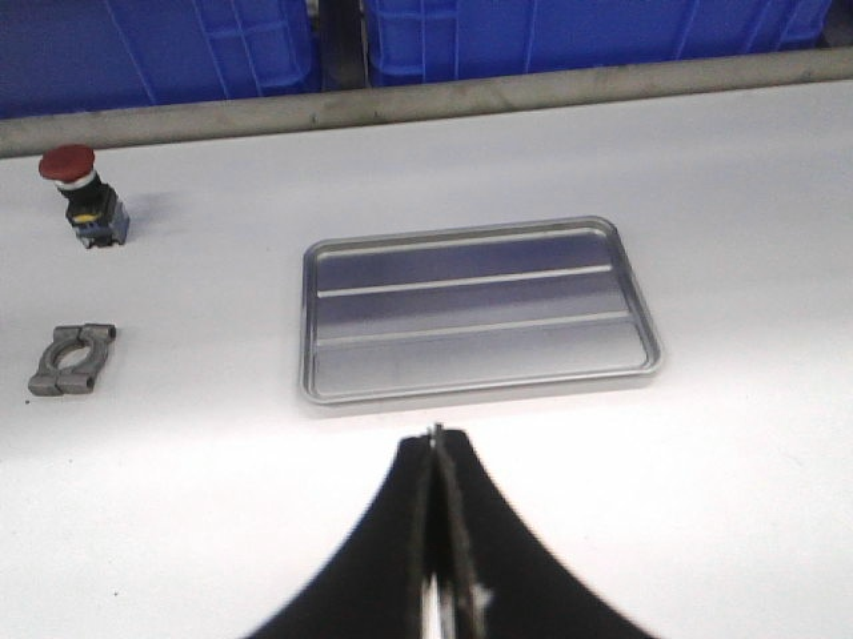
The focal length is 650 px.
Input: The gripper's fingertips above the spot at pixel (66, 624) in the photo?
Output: Yes.
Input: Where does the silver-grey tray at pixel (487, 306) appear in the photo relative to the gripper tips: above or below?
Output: In the photo, the silver-grey tray at pixel (487, 306) is above the gripper tips.
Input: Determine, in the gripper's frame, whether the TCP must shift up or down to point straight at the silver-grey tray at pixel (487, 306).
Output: The gripper should go down.
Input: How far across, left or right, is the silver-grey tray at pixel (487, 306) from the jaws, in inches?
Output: Around 1.6 inches to the right.
